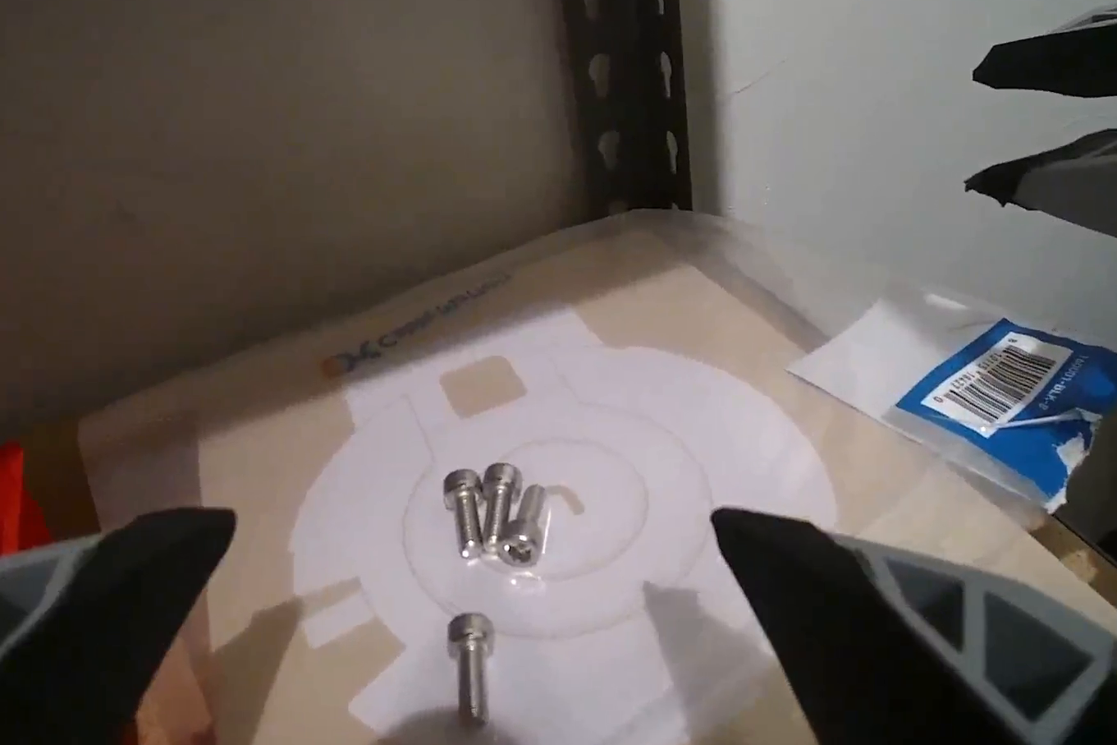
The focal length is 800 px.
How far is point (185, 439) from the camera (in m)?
0.25
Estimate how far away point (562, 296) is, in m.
0.28
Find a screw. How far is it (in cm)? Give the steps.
Pixel: (468, 630)
Endpoints: (471, 613), (471, 725)
Span in pixels = 725 − 613 = 112 px
True span ≈ 2.3 cm
Distance from the camera = focal length × true span ÷ span in pixels = 800 × 2.3 ÷ 112 = 16.4 cm
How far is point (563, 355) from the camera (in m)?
0.25
